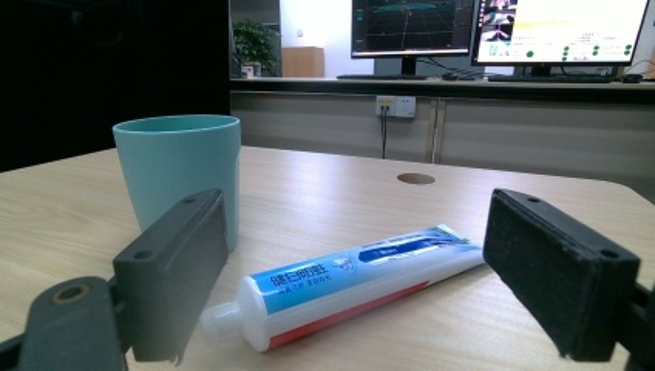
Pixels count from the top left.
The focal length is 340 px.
distance from camera to the spot at pixel [325, 19] in millimetres?
Answer: 2715
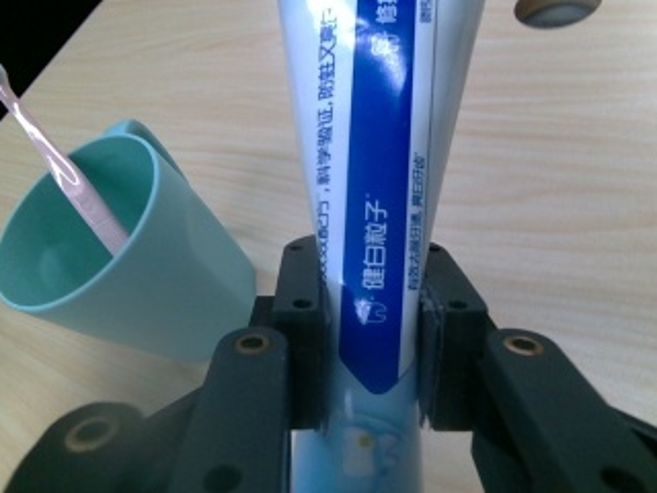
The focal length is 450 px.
distance from camera to the spot at pixel [226, 111] in millimetres?
Answer: 350
